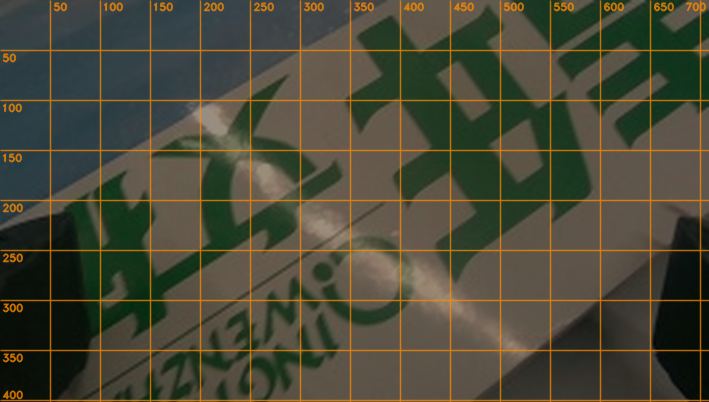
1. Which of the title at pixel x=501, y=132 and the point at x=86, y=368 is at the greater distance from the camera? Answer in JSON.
{"result": "title at pixel x=501, y=132"}
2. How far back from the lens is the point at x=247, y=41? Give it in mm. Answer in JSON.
{"result_mm": 125}
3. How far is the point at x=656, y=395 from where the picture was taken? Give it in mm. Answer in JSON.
{"result_mm": 100}
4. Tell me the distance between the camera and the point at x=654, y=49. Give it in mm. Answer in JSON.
{"result_mm": 119}
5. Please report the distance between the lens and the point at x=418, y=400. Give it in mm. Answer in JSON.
{"result_mm": 81}
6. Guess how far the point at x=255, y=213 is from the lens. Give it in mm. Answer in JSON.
{"result_mm": 105}
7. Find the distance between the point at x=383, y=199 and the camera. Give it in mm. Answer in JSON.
{"result_mm": 99}
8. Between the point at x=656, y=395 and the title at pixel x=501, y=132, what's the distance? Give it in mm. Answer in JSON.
{"result_mm": 52}
